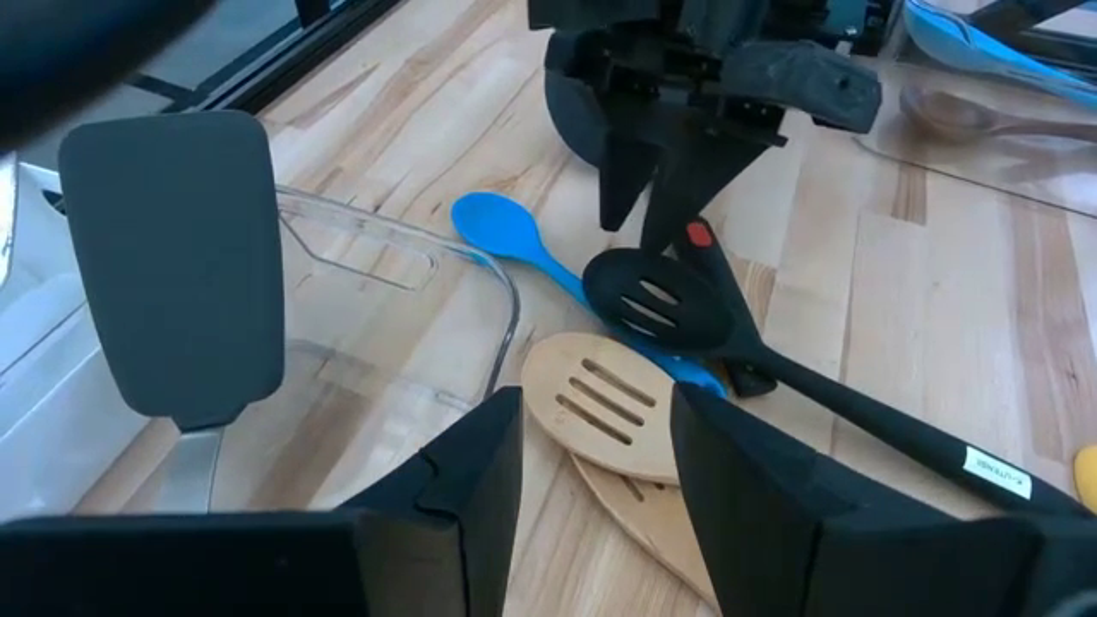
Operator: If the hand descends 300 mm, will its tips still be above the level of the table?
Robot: no
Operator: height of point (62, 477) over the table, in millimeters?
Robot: Measured up from the table, point (62, 477) is at 21 mm.
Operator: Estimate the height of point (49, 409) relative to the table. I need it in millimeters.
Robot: Measured up from the table, point (49, 409) is at 54 mm.
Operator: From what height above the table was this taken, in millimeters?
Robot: The lens's height over the table is 259 mm.
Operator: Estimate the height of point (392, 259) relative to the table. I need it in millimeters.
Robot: Point (392, 259) is 0 mm above the table.
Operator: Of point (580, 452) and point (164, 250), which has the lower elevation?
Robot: The one that's lower is point (580, 452).
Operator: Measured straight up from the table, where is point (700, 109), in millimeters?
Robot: Point (700, 109) is 124 mm above the table.
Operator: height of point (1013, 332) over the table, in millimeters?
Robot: Point (1013, 332) is 0 mm above the table.
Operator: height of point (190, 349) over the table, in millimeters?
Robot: Point (190, 349) is 75 mm above the table.
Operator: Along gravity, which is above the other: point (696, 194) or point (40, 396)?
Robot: The one that's higher is point (696, 194).
